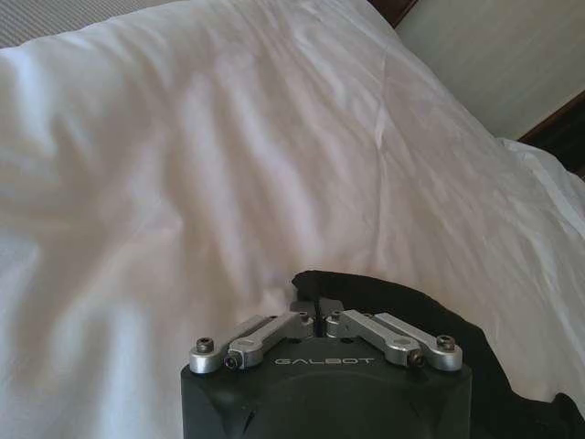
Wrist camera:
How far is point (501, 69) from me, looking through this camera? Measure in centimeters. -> 292.8 centimeters
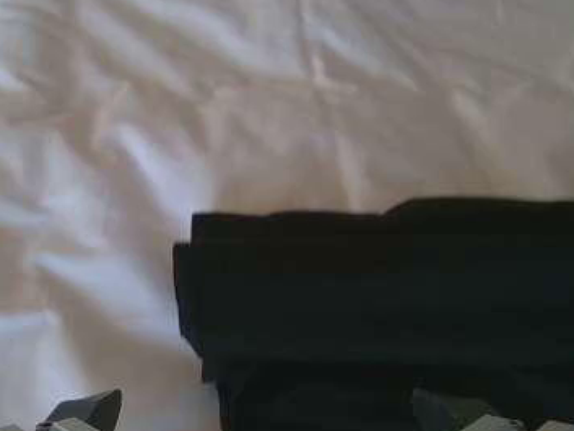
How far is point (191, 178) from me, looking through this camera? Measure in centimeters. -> 39.6 centimeters
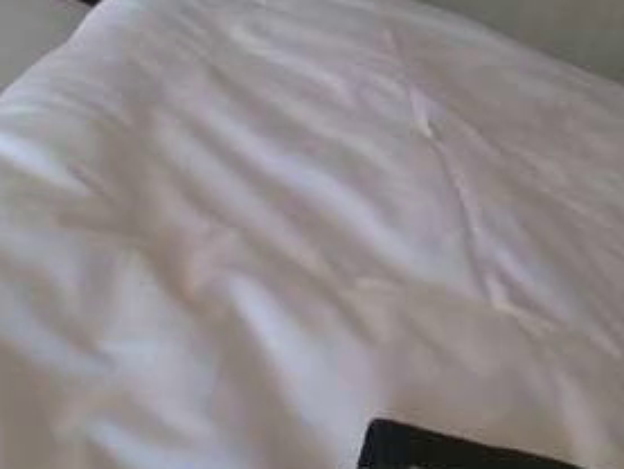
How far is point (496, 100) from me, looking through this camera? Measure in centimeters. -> 96.7 centimeters
